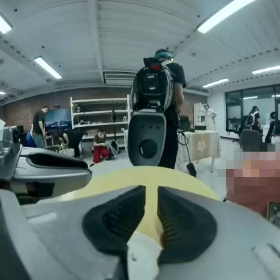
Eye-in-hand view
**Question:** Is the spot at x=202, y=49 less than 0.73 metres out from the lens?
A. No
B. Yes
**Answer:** A

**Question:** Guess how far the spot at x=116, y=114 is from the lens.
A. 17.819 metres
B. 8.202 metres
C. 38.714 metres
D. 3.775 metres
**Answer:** D

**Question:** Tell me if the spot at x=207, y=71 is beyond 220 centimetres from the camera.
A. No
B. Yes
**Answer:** B

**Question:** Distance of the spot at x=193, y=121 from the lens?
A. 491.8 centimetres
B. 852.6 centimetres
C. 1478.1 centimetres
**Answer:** A

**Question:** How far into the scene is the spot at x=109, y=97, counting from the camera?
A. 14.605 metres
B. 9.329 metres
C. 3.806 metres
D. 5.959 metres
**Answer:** C

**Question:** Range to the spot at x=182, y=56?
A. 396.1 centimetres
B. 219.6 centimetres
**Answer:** B

